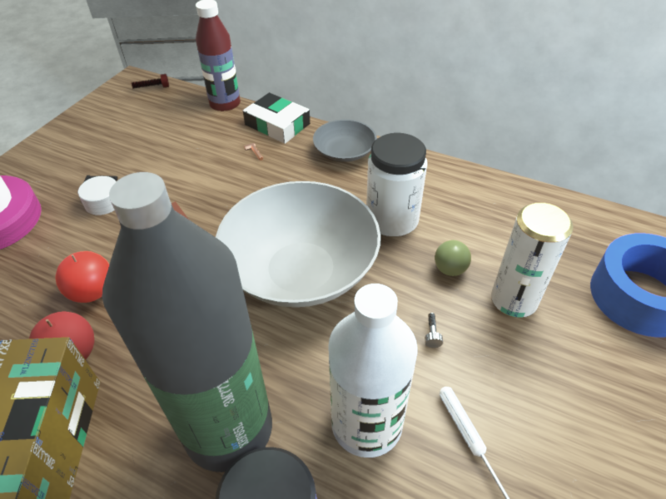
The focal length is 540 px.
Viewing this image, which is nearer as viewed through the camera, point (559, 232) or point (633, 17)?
point (559, 232)

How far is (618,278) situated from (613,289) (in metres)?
0.012

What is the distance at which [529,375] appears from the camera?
56.2cm

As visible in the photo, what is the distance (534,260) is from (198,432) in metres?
0.351

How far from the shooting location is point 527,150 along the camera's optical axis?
3.499 feet

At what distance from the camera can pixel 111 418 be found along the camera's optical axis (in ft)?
1.762

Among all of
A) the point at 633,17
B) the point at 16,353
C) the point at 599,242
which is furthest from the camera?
the point at 633,17

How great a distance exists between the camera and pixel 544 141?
1.037 metres

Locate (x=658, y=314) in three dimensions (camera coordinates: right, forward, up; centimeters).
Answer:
(33.9, 56.3, -6.8)

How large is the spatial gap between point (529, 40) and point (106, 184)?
71.9cm

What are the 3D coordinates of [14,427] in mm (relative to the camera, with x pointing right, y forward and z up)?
(-260, 441, -145)

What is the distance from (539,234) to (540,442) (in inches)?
7.82

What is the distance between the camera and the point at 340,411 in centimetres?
46.1

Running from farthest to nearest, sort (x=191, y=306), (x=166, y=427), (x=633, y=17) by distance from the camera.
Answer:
(x=633, y=17)
(x=166, y=427)
(x=191, y=306)

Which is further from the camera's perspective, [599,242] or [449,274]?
[599,242]

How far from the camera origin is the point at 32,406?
453 millimetres

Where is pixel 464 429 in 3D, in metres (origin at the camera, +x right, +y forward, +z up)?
(0.125, 0.511, -0.171)

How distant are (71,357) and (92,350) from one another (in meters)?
0.091

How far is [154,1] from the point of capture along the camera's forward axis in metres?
1.391

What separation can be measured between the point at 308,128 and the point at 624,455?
0.606m

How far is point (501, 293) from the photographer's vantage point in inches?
23.39

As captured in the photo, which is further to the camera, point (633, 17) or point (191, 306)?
point (633, 17)

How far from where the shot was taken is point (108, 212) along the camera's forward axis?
2.399 ft
